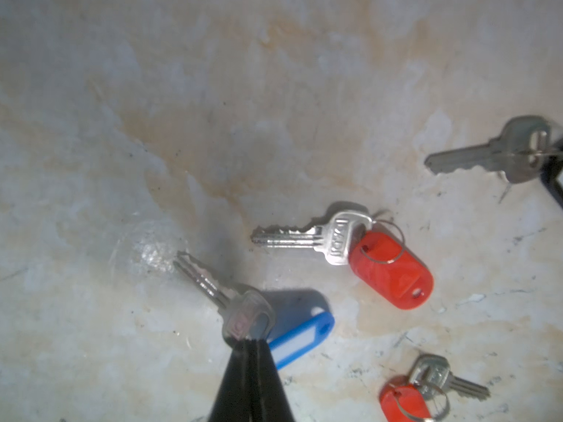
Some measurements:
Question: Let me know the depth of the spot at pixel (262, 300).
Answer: Somewhere near 11.5 cm.

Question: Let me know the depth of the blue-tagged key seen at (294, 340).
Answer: Somewhere near 11.9 cm.

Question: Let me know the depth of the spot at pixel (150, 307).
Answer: Somewhere near 10.7 cm.

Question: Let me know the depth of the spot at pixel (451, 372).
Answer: Somewhere near 14.3 cm.

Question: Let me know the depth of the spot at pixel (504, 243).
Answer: Somewhere near 12.8 cm.

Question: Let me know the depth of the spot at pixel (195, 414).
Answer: Somewhere near 12.5 cm.

